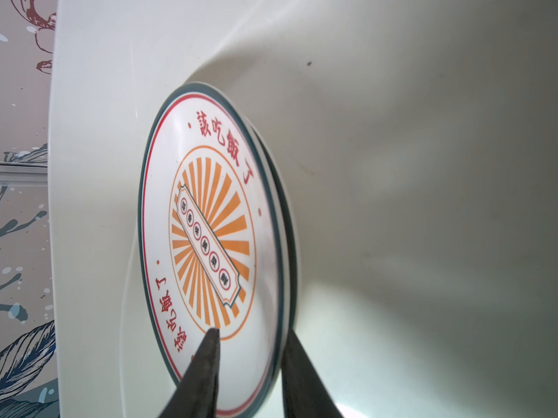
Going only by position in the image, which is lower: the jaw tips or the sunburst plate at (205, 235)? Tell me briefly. In the image, the jaw tips appear lower than the sunburst plate at (205, 235).
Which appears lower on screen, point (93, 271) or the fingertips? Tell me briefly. The fingertips are lower in the shot.
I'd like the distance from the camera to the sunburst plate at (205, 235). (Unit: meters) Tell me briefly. The depth at the sunburst plate at (205, 235) is 0.152 metres.
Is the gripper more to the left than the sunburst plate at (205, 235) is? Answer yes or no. no
